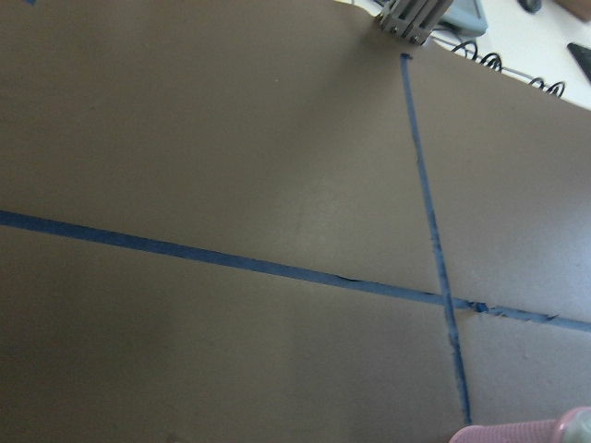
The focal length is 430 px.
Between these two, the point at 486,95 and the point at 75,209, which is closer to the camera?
the point at 75,209

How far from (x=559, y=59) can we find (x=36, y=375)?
3.952 feet

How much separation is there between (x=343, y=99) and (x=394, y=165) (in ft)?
0.304

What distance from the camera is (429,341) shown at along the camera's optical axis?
0.361m

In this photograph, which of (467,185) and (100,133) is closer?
(100,133)

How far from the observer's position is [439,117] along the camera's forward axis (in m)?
0.523

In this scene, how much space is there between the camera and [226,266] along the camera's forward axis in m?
0.321

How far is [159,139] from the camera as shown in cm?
35.1

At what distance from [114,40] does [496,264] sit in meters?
0.423

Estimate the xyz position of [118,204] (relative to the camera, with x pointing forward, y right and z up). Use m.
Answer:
(0.311, -0.128, 0.014)

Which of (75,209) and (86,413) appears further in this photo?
(75,209)

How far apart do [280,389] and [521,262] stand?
0.305 meters

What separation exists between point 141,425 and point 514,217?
0.432m

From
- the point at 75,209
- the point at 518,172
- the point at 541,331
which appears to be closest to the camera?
the point at 75,209

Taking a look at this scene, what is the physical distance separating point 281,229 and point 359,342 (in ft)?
0.360

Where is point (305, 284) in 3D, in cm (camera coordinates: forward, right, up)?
(33.9, 0.7, -4.8)

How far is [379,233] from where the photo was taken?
39.6 cm

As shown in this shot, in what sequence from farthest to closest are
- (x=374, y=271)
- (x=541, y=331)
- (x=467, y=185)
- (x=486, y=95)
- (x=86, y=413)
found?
(x=486, y=95)
(x=467, y=185)
(x=541, y=331)
(x=374, y=271)
(x=86, y=413)

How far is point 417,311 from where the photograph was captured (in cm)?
37.0

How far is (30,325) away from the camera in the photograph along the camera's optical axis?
0.254 metres

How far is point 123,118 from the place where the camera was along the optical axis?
34.7 centimetres

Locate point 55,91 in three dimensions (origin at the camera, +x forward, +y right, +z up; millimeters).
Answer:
(334, -187, 103)

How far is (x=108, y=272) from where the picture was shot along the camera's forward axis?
0.286m
